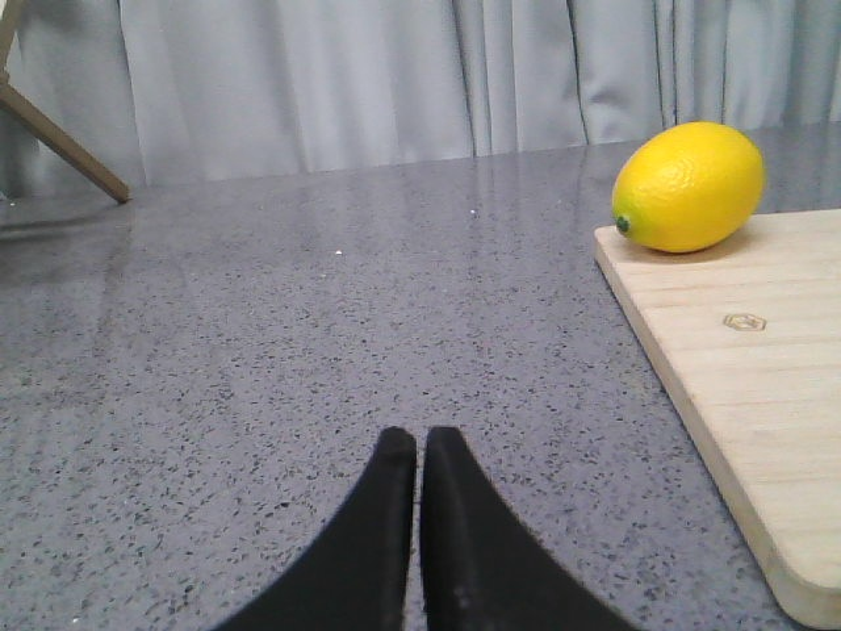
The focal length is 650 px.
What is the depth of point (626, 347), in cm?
31.7
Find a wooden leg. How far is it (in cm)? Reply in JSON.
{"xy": [59, 142], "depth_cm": 58.7}
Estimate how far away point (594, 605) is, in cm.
6.6
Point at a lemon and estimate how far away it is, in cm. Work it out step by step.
Pixel: (689, 186)
Opposite edges: (635, 242), (744, 134)
Apparent size = sqrt((744 - 635)**2 + (242 - 134)**2) = 153 px
Physical size ~ 8.0 cm
Distance from the camera = focal length * physical size / apparent size = 650 * 8.0 / 153 = 34.0 cm
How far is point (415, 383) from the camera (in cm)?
30.7
